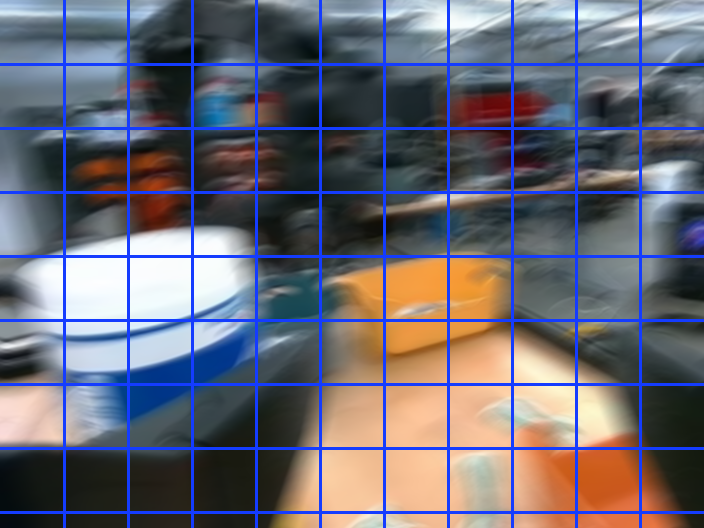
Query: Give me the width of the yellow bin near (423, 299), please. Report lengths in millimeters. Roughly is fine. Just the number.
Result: 197
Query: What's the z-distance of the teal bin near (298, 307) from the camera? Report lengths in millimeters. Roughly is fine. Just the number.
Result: 681
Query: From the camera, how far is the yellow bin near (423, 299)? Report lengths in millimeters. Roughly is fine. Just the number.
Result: 707
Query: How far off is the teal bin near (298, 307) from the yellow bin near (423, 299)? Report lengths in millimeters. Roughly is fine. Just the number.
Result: 181
